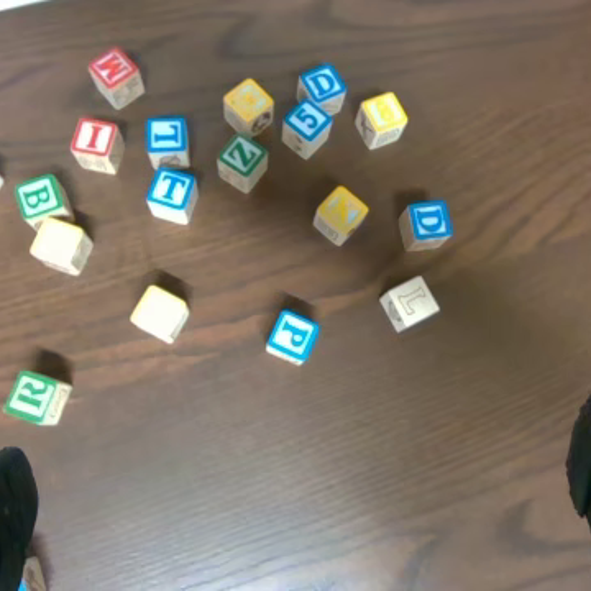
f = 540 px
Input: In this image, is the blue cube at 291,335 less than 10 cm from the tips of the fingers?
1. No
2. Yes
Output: 1.
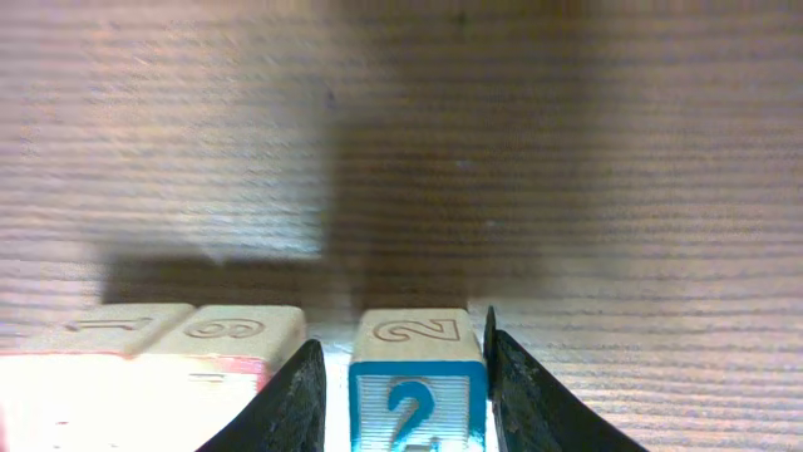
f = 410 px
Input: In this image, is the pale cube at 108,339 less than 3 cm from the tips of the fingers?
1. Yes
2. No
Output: 2.
